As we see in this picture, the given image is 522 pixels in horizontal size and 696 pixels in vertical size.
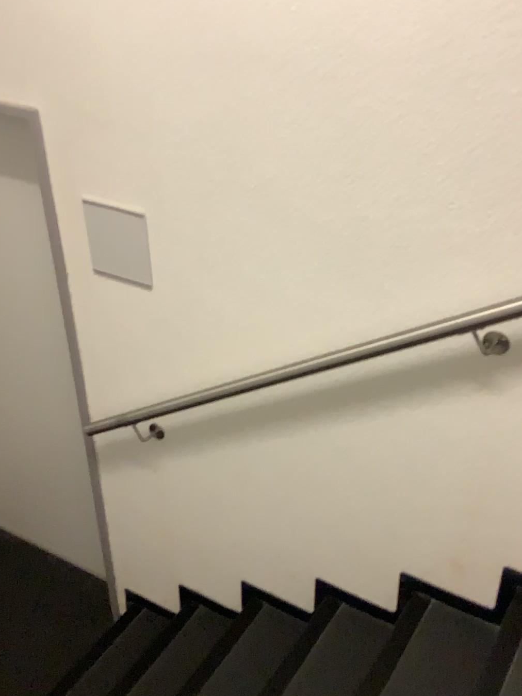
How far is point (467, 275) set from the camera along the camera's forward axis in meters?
1.74

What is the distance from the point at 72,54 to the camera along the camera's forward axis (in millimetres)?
2028

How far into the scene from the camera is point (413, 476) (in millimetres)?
2085

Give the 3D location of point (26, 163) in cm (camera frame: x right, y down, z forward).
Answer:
(-71, -56, 249)

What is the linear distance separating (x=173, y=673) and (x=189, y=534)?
1.42 feet

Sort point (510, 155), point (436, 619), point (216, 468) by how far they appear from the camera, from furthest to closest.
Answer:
1. point (216, 468)
2. point (436, 619)
3. point (510, 155)

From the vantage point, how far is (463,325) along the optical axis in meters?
1.77

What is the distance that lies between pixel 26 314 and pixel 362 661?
160 cm

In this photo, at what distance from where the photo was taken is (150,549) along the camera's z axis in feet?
9.49

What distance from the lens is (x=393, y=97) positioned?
164 centimetres

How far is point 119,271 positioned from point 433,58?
1094 millimetres

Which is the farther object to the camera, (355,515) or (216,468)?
(216,468)

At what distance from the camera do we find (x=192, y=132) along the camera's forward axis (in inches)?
76.5

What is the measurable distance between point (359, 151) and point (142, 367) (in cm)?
102

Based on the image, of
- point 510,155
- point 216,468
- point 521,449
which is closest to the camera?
point 510,155

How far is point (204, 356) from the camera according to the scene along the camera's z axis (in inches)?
89.7

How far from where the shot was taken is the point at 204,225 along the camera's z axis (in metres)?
2.06

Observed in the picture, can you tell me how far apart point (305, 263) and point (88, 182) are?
664 millimetres

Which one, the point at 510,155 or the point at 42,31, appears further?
the point at 42,31

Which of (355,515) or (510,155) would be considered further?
(355,515)

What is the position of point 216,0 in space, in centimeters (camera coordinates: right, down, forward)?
(-10, -74, 175)

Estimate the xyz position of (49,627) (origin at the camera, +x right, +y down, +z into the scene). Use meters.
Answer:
(-0.82, 1.09, 3.22)

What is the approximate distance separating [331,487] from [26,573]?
1776 mm
